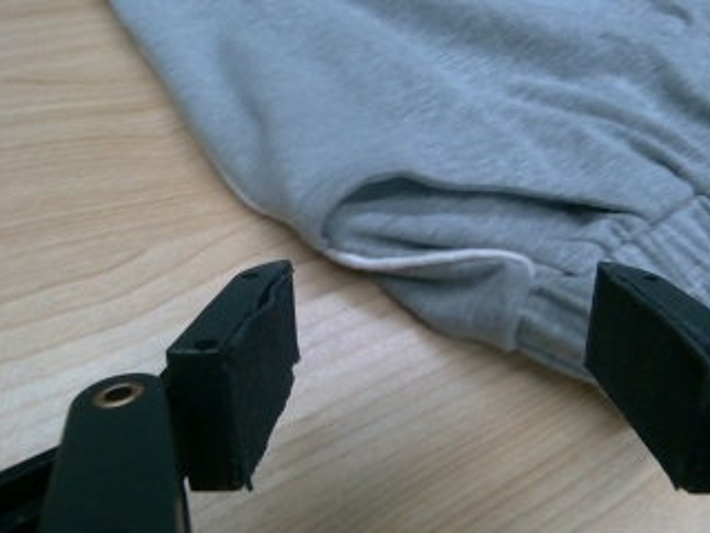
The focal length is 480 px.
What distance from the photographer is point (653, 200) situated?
14.7 cm

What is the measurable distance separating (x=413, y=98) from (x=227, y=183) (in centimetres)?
7.2

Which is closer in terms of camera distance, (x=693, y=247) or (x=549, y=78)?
(x=693, y=247)

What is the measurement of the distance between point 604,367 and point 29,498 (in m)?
0.093

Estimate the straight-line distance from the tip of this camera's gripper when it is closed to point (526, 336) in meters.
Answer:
0.032

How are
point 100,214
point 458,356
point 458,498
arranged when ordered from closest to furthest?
1. point 458,498
2. point 458,356
3. point 100,214

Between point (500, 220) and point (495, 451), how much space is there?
0.226 feet

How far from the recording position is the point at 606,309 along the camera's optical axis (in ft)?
0.287

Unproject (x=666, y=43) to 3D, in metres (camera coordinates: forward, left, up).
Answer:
(0.213, -0.146, 0.105)

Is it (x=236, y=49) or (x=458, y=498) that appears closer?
(x=458, y=498)

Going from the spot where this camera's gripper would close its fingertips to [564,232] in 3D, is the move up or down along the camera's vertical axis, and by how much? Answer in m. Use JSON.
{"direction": "up", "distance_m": 0.018}

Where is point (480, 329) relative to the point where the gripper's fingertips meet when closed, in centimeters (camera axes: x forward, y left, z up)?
(1.7, -1.5, -1.0)

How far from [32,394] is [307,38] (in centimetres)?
14.8

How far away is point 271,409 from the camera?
8.5 centimetres

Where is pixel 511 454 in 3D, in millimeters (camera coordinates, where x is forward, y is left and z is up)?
(122, -41, -49)

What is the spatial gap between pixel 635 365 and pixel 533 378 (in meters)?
0.057

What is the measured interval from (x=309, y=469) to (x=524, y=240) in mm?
86

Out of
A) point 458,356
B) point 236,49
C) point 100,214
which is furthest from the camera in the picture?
point 236,49

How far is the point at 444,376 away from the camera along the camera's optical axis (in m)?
0.133

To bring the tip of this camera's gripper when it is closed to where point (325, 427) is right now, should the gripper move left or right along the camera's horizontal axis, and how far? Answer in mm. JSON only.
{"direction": "left", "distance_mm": 27}

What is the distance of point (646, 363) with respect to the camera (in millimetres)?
76

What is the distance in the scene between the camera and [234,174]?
158 mm

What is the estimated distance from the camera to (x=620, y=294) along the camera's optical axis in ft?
0.274

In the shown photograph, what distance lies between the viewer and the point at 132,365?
0.429 feet

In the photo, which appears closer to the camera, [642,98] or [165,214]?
[165,214]

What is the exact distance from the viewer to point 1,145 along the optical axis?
17.0 cm

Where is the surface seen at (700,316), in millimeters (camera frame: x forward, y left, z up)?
(71, -54, -8)
